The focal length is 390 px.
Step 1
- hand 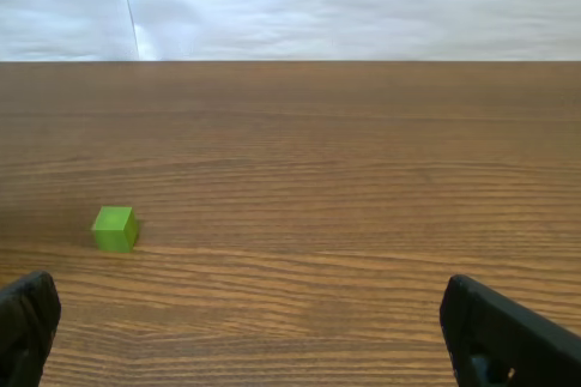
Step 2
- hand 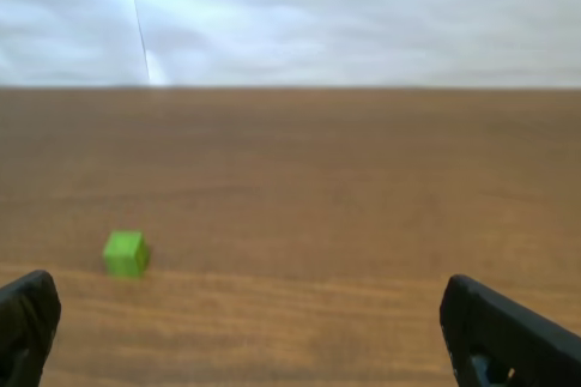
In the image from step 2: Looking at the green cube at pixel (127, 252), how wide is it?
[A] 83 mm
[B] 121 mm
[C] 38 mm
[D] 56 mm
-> C
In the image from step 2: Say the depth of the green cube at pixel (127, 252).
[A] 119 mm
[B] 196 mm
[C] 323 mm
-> C
